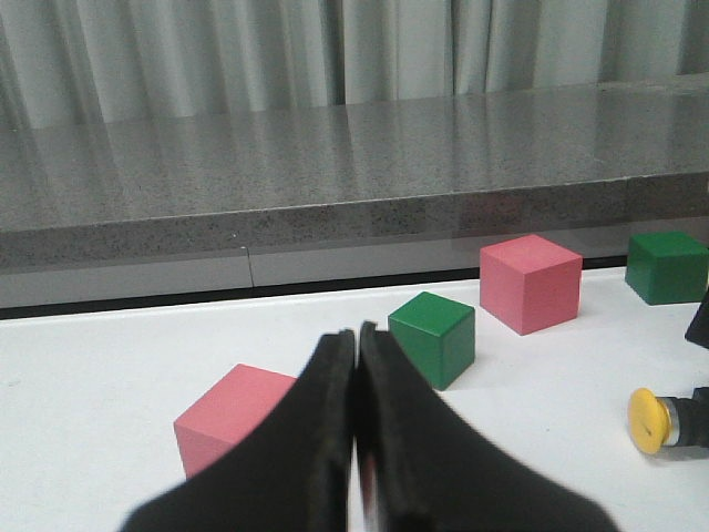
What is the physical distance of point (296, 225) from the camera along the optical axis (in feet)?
1.739

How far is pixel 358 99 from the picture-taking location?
1170mm

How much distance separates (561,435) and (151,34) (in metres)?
1.095

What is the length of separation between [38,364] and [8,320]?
0.116 meters

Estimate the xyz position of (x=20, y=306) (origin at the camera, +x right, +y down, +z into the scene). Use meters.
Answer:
(-0.345, 0.065, 0.569)

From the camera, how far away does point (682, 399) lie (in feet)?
1.079

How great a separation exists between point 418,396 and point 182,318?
0.490 meters

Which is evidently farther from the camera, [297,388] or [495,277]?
[495,277]

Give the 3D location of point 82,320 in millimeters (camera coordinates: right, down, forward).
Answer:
(-273, 77, 551)

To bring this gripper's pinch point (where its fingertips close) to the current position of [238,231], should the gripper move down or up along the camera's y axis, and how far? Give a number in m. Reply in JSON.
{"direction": "up", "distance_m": 0.045}

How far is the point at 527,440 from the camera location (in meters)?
0.353

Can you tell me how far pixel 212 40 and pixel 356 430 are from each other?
3.889ft

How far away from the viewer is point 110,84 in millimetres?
1139

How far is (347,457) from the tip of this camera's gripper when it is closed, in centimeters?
3.3

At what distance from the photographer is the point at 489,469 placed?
63mm

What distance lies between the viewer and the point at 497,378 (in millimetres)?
410

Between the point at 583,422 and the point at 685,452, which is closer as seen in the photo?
the point at 685,452

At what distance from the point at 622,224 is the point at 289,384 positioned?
364 millimetres

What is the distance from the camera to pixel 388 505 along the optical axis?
0.198 feet

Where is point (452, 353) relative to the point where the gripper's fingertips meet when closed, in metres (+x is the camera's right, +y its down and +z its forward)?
(0.072, 0.047, 0.283)

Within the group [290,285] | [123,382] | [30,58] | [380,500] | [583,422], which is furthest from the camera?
[30,58]

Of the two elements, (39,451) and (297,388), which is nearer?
(297,388)

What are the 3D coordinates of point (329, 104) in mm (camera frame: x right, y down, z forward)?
(-55, -298, 1175)

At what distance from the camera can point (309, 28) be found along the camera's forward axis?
111.9 centimetres

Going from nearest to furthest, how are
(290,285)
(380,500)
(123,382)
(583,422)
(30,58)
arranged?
(380,500)
(583,422)
(123,382)
(290,285)
(30,58)

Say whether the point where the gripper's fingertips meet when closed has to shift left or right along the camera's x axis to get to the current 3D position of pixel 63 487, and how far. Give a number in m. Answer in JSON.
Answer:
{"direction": "left", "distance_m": 0.184}

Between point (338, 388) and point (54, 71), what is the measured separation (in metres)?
1.276
